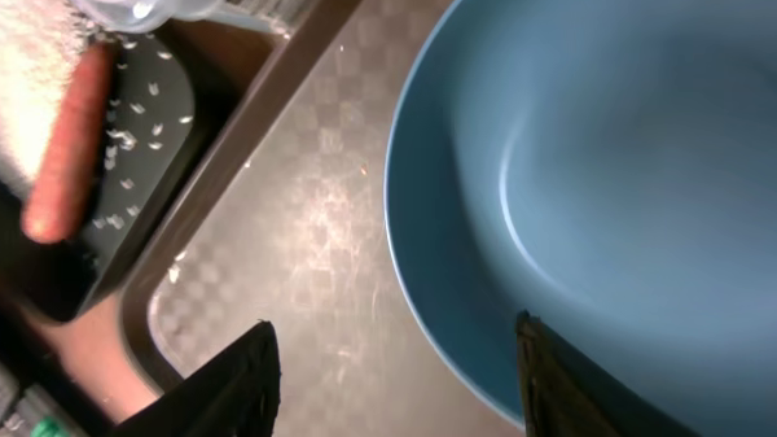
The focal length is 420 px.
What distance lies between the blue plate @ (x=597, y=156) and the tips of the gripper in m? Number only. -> 0.135
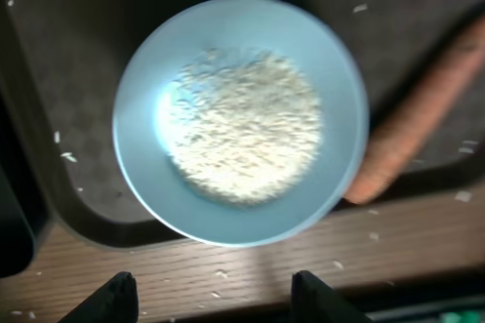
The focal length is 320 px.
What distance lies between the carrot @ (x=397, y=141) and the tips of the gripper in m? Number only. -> 0.140
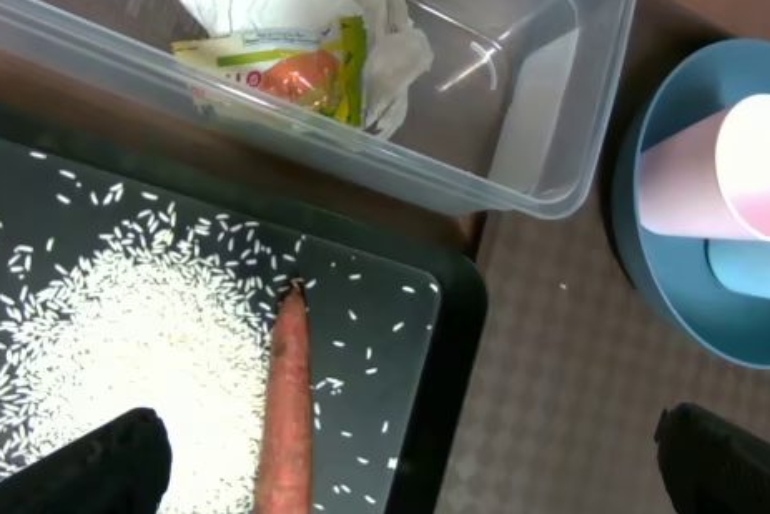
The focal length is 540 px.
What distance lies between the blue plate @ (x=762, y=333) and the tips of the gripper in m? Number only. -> 0.339
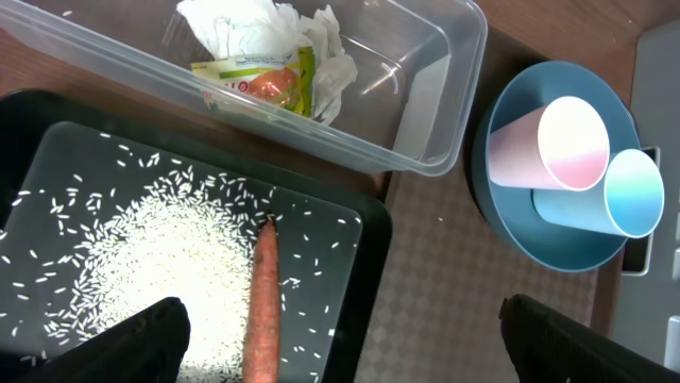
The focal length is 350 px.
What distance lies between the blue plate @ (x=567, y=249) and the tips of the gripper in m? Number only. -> 0.339
